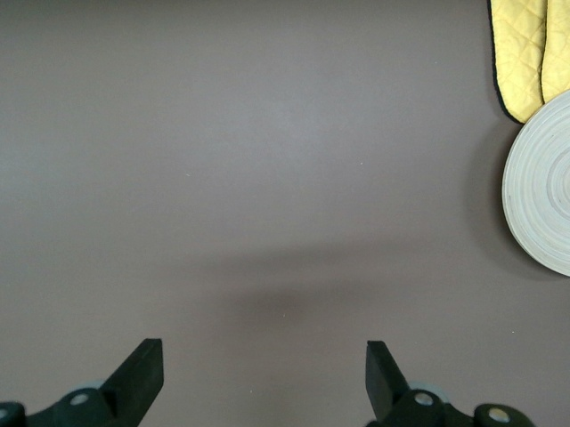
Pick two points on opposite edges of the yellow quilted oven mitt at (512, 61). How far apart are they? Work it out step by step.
Physical span ≈ 6.5 cm
Edge pixels: (494, 61), (541, 61)
Span in pixels = 541 - 494 = 47 px
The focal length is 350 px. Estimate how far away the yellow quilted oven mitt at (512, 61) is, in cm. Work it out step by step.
Depth = focal length * physical span / span in pixels = 350 * 6.5 / 47 = 48.4 cm
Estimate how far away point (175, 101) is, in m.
0.54
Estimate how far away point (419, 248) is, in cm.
56.2
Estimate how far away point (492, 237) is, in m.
0.56
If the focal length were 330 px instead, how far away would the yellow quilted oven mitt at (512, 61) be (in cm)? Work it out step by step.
Depth = focal length * physical span / span in pixels = 330 * 6.5 / 47 = 45.6 cm
